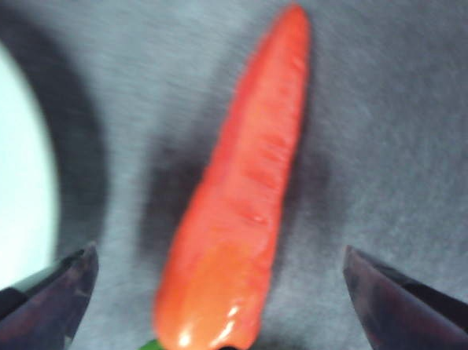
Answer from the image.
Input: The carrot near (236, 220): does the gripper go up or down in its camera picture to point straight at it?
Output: Should be up.
